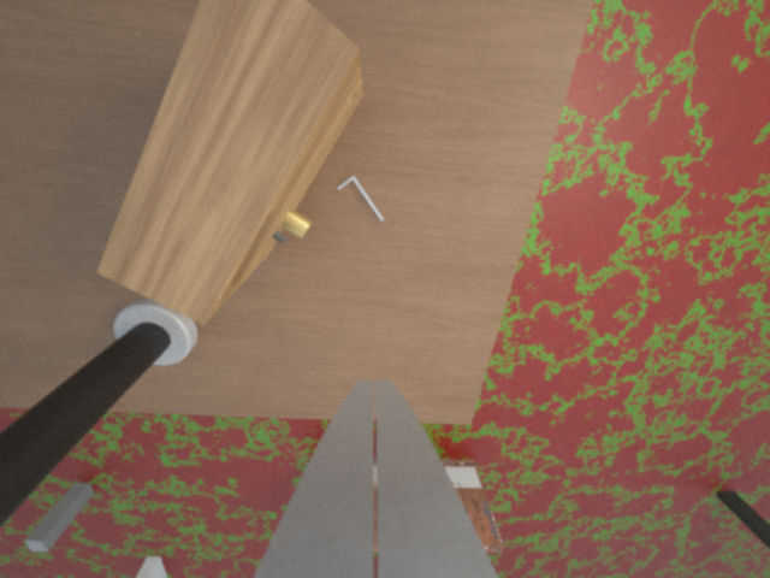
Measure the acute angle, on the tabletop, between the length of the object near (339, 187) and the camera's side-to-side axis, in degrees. around 56°
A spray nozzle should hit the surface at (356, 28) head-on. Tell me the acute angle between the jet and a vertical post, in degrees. around 0°
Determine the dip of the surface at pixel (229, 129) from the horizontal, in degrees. around 0°
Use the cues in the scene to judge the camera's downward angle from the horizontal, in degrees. around 65°
